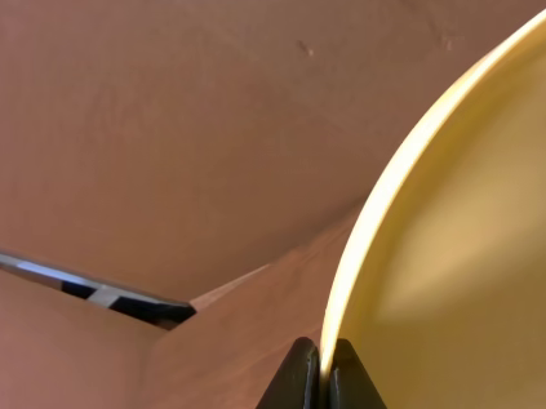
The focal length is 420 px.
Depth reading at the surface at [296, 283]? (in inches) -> Roughly 25.2 inches from the viewpoint.
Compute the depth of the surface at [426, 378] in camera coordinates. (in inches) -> The surface at [426, 378] sits about 3.9 inches away.
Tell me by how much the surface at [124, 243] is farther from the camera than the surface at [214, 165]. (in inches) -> The surface at [124, 243] is farther by 6.7 inches.
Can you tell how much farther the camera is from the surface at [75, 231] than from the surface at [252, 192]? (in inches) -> Around 4.1 inches, I think.
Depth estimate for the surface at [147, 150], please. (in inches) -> 21.7 inches.
